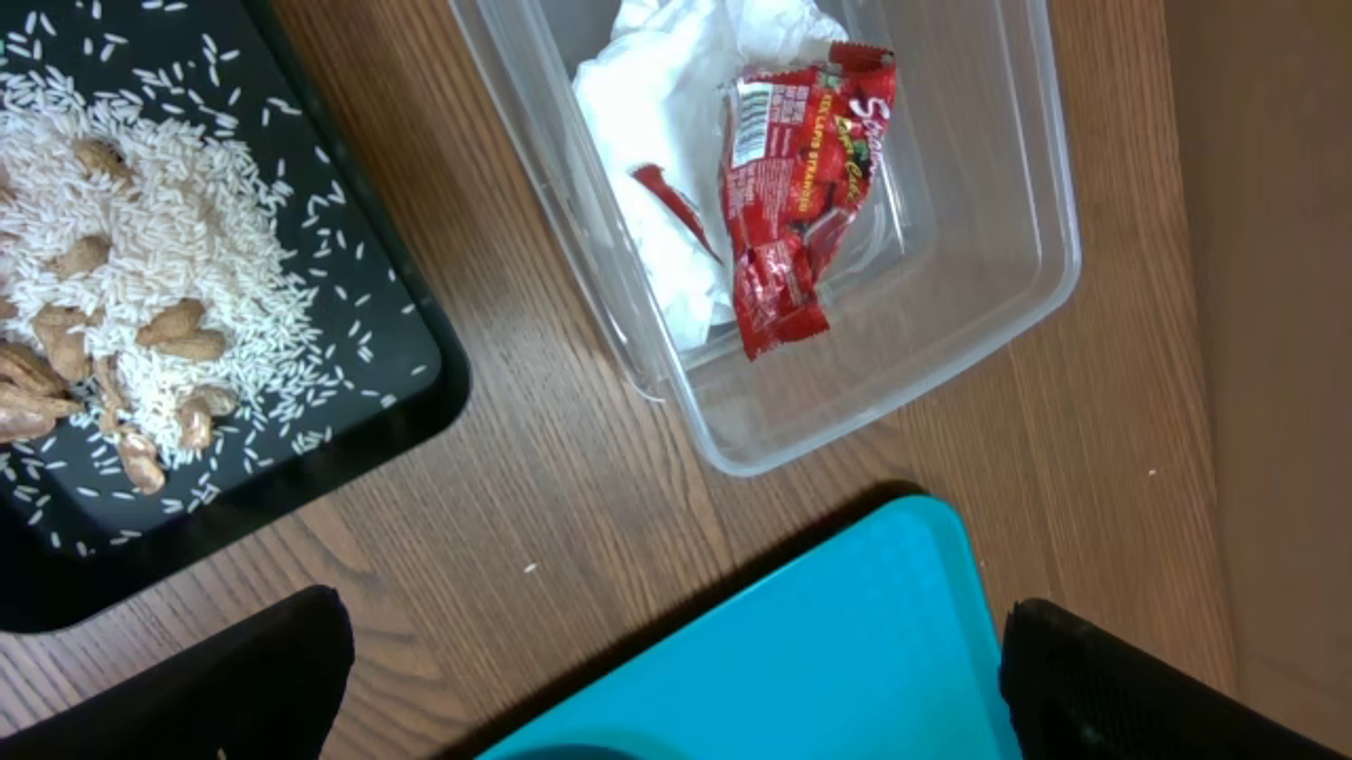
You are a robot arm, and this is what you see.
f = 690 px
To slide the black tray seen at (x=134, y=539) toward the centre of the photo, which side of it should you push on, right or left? left
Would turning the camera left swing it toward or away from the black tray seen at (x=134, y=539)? toward
